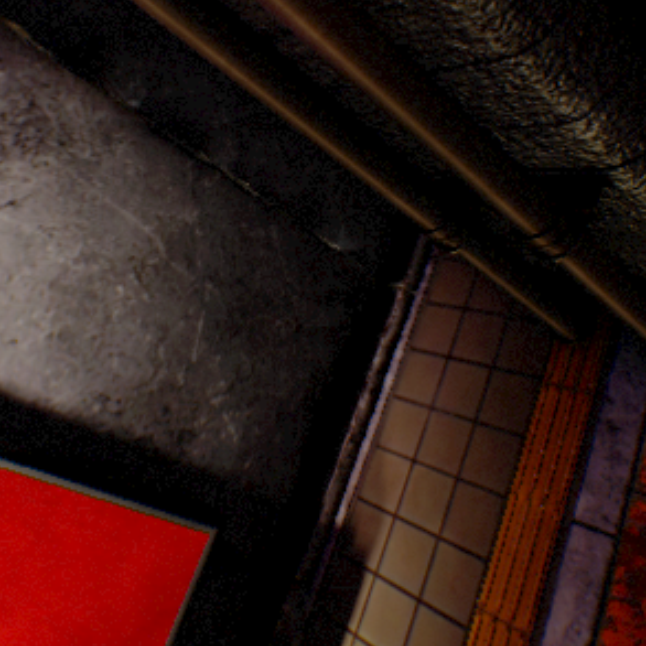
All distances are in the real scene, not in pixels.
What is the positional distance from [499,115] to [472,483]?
233cm

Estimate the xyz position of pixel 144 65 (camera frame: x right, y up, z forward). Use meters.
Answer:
(-1.01, 1.45, 3.72)

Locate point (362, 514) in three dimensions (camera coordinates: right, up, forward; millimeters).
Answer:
(232, -1167, 4847)

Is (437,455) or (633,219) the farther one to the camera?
(437,455)

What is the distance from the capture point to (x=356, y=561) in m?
4.76

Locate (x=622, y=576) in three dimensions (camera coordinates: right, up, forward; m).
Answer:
(1.39, -1.14, 3.73)

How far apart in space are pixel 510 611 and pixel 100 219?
115 inches

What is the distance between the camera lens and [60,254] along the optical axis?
11.8 feet

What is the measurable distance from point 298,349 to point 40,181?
202cm

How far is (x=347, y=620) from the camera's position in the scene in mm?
4647

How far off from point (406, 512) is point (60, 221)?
2.70 m

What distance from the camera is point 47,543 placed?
312 cm

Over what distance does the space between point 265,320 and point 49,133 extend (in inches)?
70.3

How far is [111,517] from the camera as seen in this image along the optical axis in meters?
3.30

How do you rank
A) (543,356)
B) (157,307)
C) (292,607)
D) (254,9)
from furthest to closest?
(292,607)
(543,356)
(157,307)
(254,9)

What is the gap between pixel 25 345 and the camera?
3.58m

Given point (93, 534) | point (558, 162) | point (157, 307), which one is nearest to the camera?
point (558, 162)

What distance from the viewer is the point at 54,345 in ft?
12.1

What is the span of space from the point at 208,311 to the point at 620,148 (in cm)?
243

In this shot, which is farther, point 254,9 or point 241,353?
point 241,353

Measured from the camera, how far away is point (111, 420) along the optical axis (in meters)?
3.95

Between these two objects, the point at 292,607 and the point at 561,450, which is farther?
the point at 292,607

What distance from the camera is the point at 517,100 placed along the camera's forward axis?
106 inches
